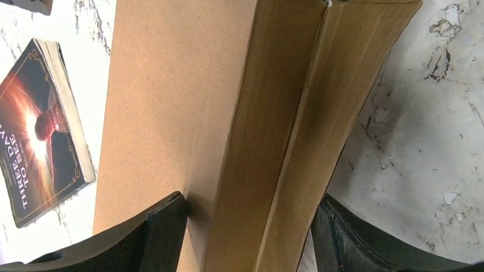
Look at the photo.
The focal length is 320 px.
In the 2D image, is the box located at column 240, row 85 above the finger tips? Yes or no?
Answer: Yes.
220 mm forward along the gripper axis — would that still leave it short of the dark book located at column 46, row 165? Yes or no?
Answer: No.
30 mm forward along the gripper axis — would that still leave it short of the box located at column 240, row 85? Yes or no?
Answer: No.
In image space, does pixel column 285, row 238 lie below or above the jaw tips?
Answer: Below.
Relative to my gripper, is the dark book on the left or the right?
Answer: left
